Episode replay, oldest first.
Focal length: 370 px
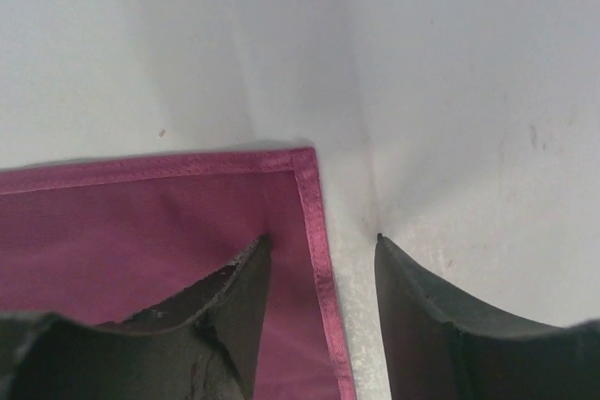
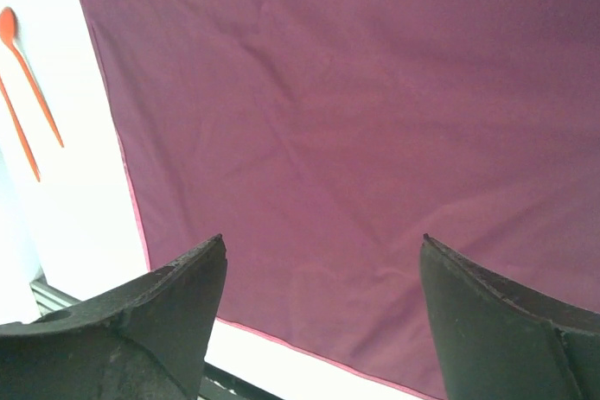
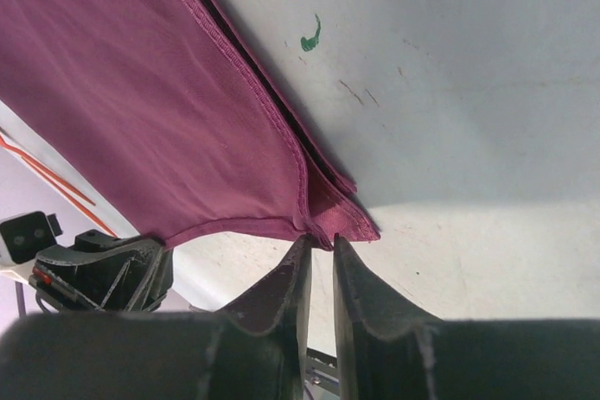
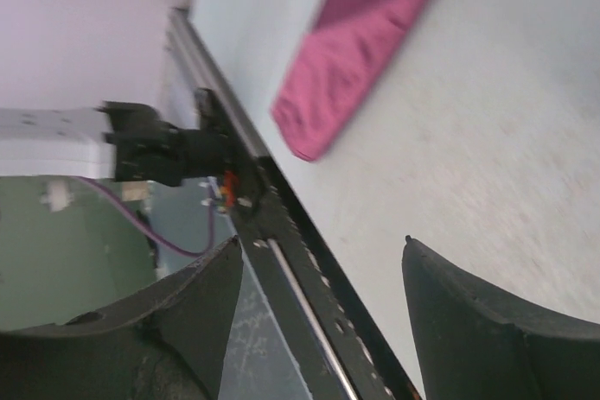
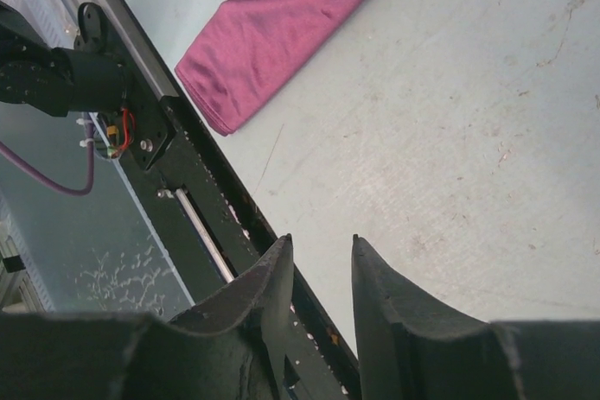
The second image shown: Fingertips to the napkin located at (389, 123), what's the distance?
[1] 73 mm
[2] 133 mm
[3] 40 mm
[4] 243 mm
[2]

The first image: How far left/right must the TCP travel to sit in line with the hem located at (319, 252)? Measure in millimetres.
Left 1 mm.

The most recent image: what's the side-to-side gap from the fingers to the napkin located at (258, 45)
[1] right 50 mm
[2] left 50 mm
[2]

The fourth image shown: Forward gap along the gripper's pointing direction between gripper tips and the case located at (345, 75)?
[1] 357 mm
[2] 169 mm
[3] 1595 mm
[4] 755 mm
[2]

